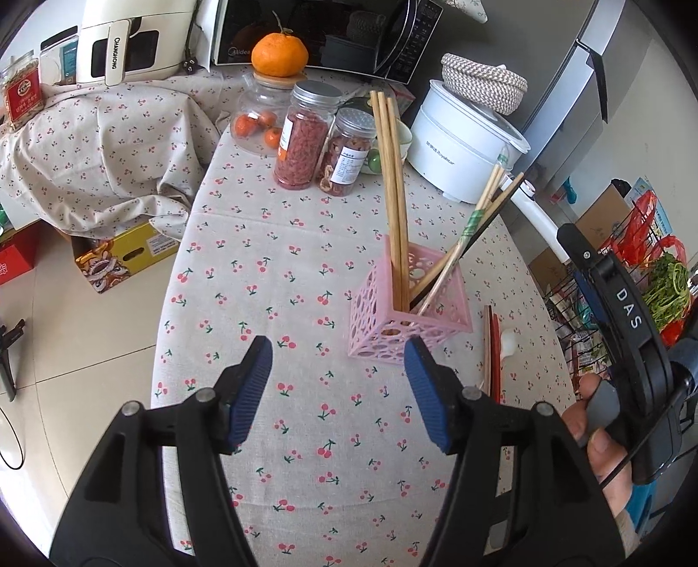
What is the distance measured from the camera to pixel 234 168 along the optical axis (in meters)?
0.350

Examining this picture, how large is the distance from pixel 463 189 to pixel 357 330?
36.6cm

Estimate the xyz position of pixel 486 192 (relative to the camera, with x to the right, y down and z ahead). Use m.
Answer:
(0.123, -0.067, 0.189)

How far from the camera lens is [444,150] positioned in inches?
16.07

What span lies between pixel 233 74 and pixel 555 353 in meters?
0.762

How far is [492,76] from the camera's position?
0.985 feet

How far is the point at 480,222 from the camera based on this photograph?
0.209 metres

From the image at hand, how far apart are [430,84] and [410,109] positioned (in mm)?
323

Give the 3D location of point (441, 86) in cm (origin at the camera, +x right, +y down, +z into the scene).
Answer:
(19.1, -34.4, 37.7)

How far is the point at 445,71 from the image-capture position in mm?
360

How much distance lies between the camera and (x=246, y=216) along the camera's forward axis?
0.310 m

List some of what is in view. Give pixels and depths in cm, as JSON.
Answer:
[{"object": "cherry-print tablecloth", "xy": [279, 279], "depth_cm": 27.9}, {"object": "pink perforated holder", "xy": [408, 319], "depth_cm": 17.7}, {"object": "wooden chopstick", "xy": [488, 353], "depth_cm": 29.5}]

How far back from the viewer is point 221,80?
357 millimetres

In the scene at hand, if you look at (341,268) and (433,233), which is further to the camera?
(433,233)

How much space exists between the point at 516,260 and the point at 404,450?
42.7 cm

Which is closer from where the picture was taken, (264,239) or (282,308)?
(282,308)

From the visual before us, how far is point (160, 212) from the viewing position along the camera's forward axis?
0.460m

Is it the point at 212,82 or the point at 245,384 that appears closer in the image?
the point at 245,384
